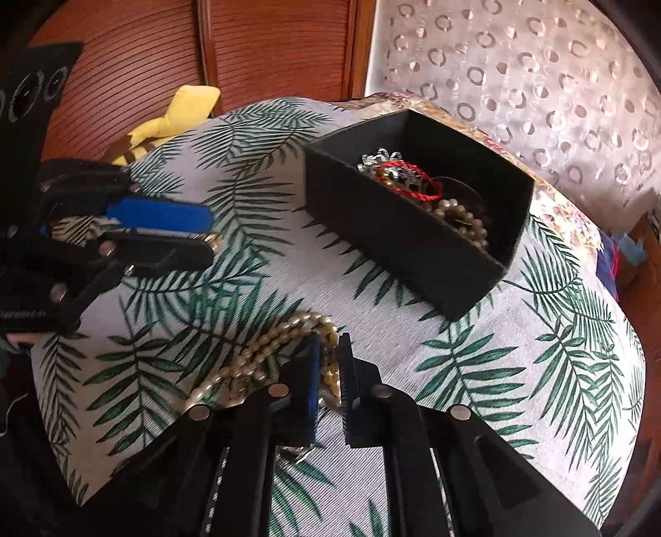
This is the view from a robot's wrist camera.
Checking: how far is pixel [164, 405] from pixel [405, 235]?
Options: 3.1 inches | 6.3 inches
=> 6.3 inches
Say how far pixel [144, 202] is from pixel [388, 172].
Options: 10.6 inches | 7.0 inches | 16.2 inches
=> 7.0 inches
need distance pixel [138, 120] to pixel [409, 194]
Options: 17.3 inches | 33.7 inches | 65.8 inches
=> 33.7 inches
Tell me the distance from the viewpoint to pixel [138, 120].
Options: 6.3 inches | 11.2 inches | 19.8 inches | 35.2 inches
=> 19.8 inches
